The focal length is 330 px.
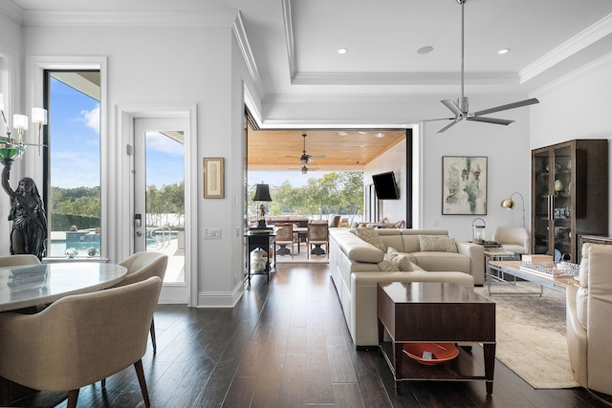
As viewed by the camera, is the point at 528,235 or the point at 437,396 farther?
the point at 528,235

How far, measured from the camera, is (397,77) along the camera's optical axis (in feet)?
18.5

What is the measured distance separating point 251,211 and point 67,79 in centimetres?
842

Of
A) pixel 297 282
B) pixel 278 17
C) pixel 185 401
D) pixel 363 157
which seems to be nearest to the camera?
pixel 185 401

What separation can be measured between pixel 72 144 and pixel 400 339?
4.19 m

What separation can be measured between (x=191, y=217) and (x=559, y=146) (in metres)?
5.42

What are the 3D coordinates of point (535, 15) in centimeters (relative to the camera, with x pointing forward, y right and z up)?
(386, 270, 221)

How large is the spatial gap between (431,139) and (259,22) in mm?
3865

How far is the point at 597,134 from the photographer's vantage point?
15.5 feet

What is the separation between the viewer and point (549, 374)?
2316 mm

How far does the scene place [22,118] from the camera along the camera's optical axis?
2.84m

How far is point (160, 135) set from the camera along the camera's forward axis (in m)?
4.08

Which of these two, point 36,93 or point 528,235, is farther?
point 528,235

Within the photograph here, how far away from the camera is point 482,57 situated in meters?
5.00

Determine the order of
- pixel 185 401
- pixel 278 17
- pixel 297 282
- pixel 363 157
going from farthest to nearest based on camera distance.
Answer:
pixel 363 157, pixel 297 282, pixel 278 17, pixel 185 401

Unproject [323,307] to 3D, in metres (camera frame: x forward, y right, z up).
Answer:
(3.84, 0.21, -1.20)

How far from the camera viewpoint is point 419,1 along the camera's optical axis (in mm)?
3596

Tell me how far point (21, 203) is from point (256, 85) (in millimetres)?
3562

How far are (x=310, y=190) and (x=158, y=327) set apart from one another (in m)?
11.6

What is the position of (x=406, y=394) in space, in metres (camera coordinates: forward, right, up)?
(2.07, 0.63, -1.20)

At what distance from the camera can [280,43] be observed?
13.7 feet

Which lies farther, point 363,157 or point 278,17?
point 363,157

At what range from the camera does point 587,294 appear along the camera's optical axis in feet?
6.42
